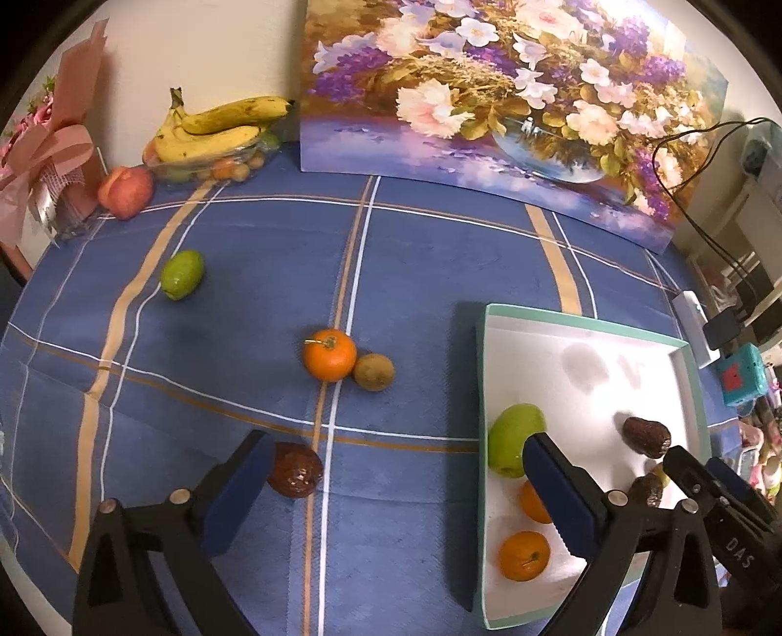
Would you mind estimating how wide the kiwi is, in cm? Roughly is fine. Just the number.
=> 3
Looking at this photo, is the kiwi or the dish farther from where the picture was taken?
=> dish
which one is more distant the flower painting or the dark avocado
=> flower painting
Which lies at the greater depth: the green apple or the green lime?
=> green lime
